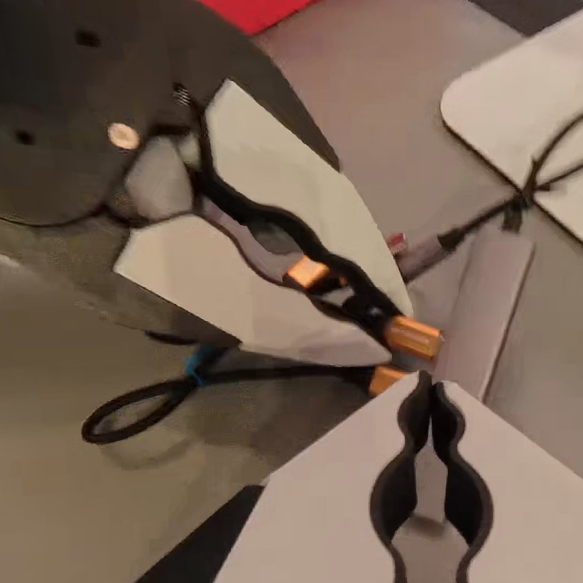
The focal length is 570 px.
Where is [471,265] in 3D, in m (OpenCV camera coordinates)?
(0.063, -0.009, 0.197)

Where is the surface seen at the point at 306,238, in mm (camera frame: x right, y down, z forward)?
(7, -15, 205)

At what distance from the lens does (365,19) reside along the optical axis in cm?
40.9

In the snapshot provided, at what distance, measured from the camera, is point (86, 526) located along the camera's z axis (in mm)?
235

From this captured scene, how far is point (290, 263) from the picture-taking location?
12.00 inches

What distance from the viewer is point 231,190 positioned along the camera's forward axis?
7.66 inches

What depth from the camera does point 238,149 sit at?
19.6 cm

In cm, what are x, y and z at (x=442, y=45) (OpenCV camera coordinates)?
(9.4, -14.0, 37.0)

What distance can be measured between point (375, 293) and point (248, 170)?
5.4 cm

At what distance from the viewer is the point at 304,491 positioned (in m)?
0.09

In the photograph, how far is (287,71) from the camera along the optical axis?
0.40 m

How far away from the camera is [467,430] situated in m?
0.10

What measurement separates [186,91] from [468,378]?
0.387ft

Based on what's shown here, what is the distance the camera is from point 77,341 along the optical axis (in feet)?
0.99
